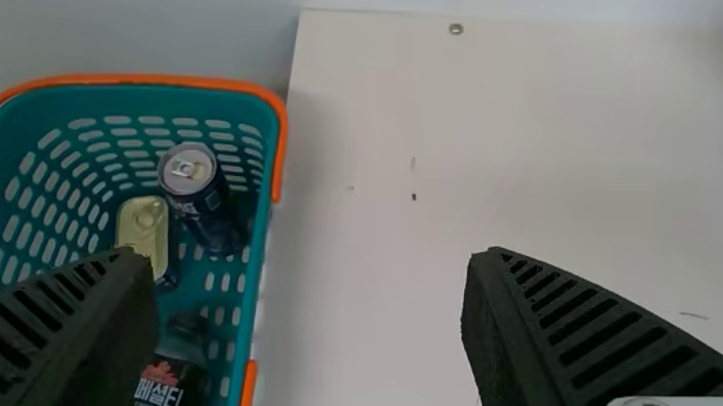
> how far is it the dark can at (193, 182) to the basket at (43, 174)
16.1 centimetres
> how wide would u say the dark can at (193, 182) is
5.1 centimetres
